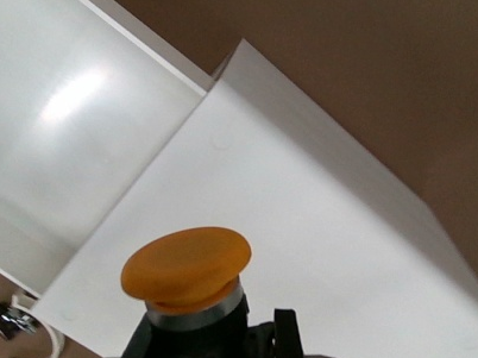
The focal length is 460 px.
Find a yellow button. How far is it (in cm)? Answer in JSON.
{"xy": [187, 270], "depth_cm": 12.9}
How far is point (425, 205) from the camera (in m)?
0.643
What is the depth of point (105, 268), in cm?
39.6
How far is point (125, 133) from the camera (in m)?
0.428
